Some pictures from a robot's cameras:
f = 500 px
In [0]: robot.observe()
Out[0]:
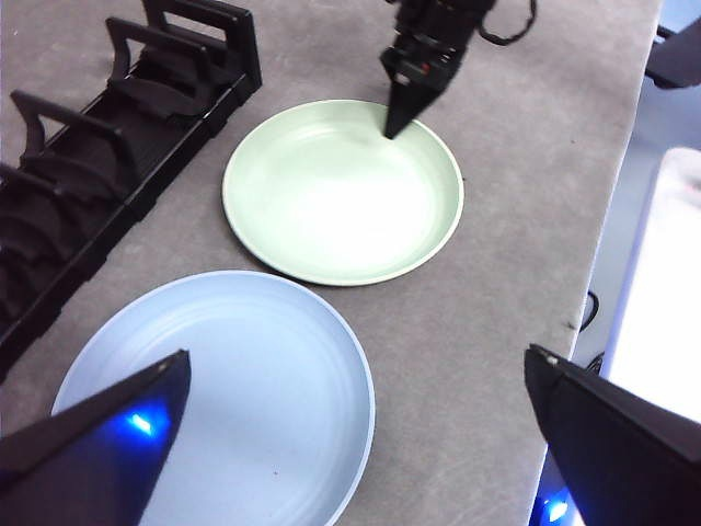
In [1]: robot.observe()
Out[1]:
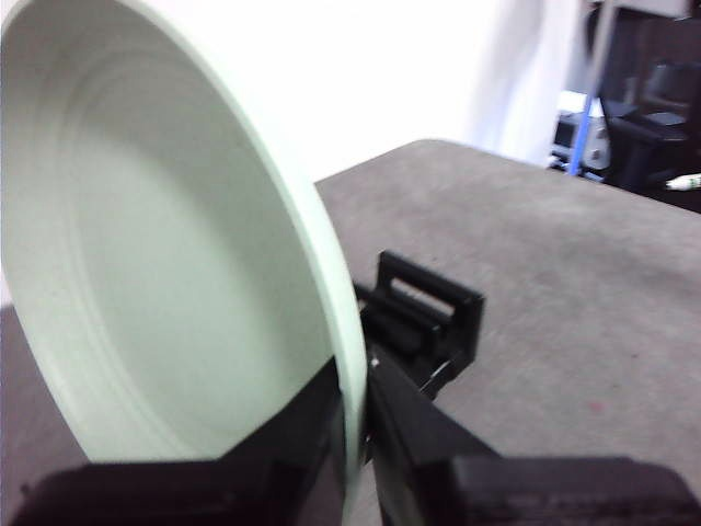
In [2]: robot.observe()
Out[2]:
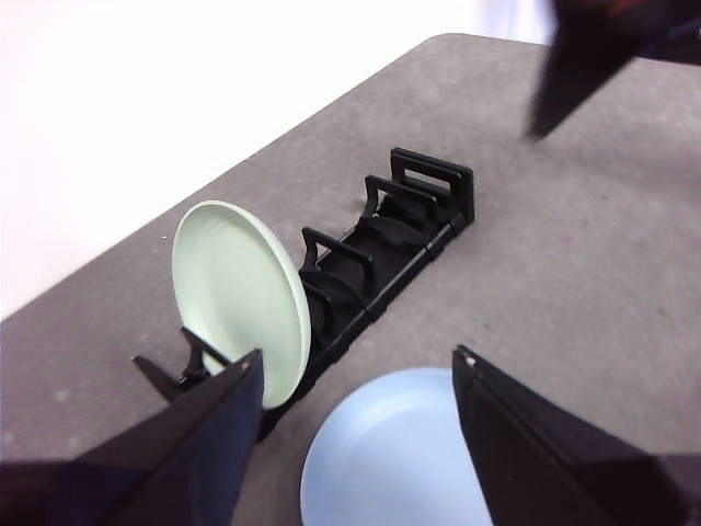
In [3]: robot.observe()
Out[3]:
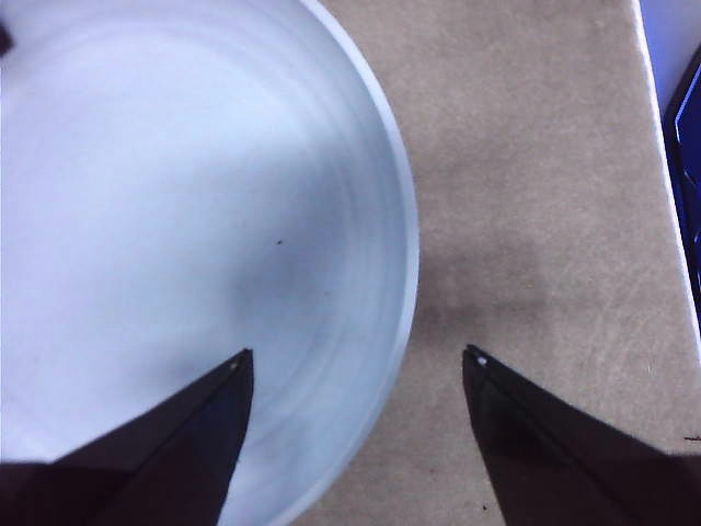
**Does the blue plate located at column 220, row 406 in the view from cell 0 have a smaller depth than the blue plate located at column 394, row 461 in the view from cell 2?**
Yep

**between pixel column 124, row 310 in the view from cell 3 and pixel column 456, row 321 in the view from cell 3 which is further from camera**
Pixel column 456, row 321 in the view from cell 3

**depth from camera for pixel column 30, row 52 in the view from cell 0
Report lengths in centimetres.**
54.1 cm

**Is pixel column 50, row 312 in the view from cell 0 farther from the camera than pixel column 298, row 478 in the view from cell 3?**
Yep

